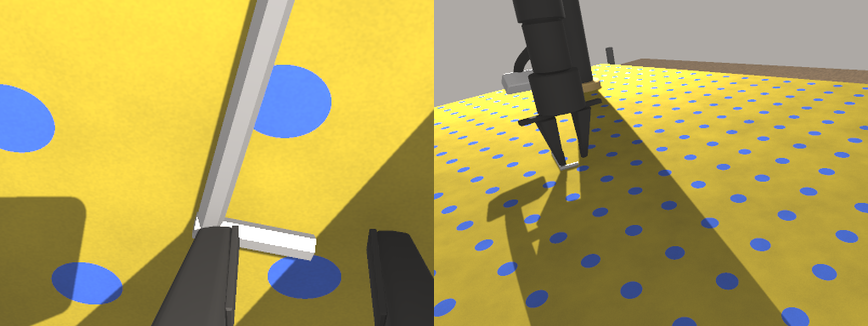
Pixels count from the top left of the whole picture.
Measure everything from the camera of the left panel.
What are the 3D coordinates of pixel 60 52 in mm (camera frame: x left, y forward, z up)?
(27, 118, 19)

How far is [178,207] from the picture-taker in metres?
0.144

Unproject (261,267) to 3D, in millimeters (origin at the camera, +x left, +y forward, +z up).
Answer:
(-10, 156, -24)

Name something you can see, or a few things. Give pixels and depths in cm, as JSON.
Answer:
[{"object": "hex key", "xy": [248, 105], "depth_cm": 11.6}]

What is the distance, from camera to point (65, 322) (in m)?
0.179

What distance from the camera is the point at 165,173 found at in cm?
13.7

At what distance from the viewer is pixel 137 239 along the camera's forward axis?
152 millimetres

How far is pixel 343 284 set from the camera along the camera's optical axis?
0.517 feet

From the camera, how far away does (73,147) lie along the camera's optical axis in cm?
13.4

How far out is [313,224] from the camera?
5.65 inches

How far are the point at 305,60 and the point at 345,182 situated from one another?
0.031 metres

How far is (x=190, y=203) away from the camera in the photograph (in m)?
0.142
